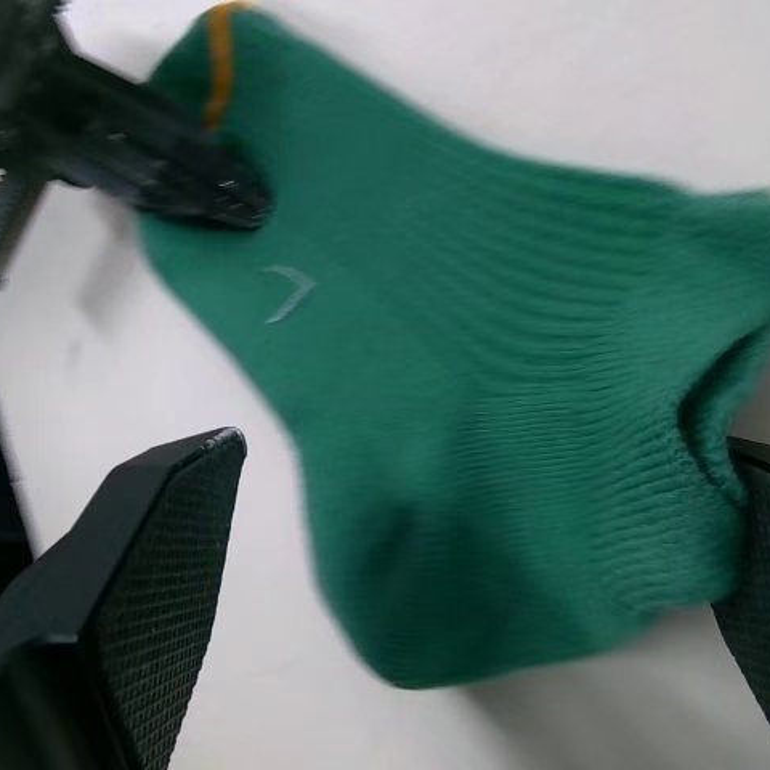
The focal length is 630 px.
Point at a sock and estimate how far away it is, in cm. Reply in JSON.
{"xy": [486, 403], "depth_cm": 11.3}
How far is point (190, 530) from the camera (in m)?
0.078
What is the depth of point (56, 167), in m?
0.186
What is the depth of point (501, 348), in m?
0.114
